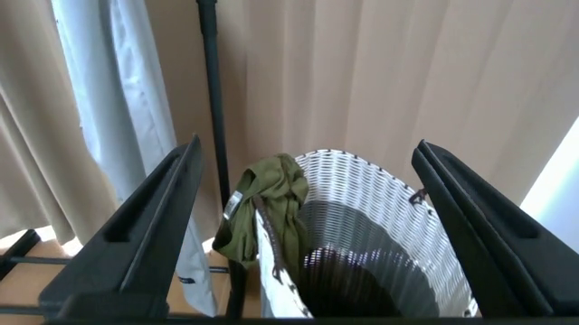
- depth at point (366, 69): 24.5 in
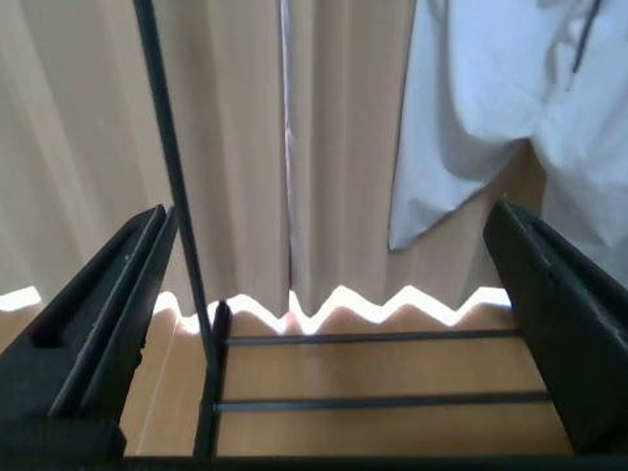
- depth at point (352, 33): 28.1 in
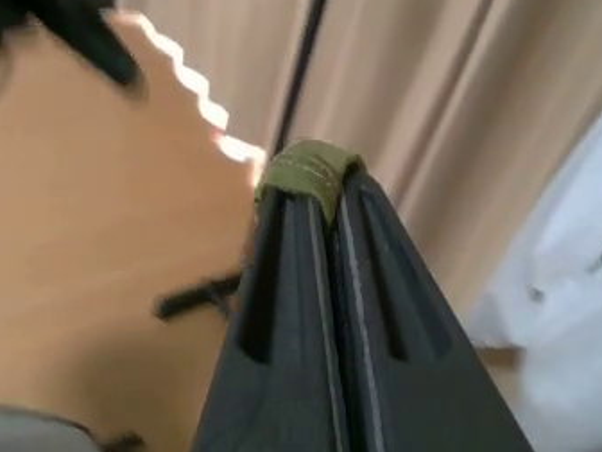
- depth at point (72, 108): 60.8 in
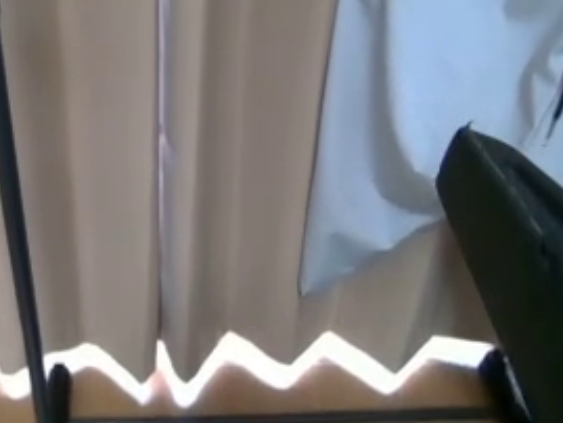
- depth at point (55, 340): 45.0 in
